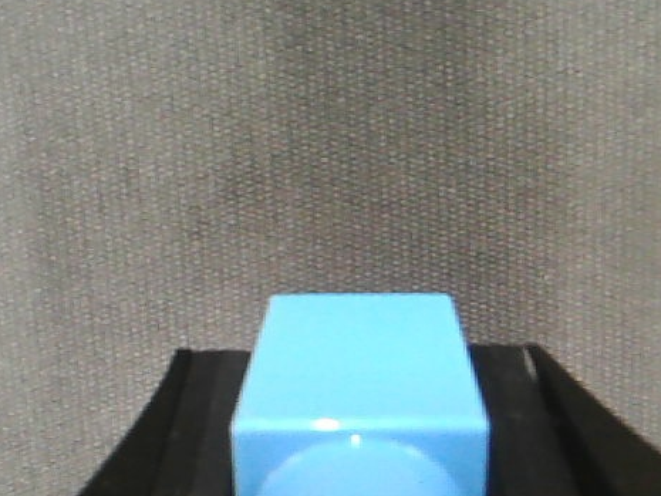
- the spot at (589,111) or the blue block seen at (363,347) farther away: spot at (589,111)
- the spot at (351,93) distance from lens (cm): 16.9
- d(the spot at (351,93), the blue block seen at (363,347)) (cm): 8.9
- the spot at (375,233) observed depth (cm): 17.4
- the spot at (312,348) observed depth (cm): 9.5
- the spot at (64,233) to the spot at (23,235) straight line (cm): 1.0
